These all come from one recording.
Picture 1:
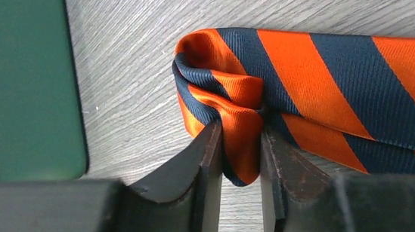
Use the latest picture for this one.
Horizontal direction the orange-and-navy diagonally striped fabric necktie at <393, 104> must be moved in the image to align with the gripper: left.
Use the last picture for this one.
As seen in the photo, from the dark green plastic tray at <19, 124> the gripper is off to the right.
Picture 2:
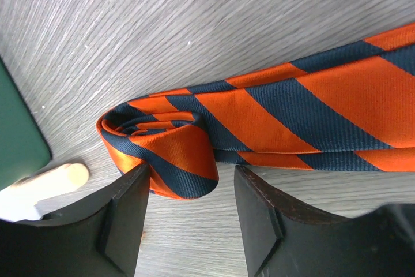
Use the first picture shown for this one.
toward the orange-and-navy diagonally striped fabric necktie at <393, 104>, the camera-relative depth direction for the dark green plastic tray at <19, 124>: closer
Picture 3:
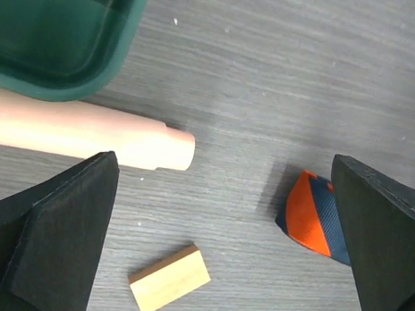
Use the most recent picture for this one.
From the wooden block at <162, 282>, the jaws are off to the right as seen in the photo.
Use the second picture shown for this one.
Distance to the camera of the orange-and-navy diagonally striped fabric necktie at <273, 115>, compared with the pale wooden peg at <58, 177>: closer.
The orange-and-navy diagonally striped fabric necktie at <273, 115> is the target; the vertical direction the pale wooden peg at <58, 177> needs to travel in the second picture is up.
